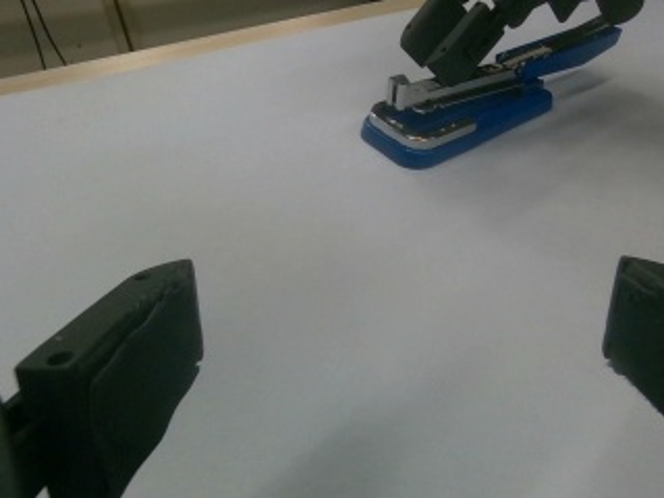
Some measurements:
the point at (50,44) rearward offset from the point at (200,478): 103 cm
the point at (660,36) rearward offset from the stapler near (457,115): 14 cm
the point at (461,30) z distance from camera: 23 cm
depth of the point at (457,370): 16 cm
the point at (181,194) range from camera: 24 cm
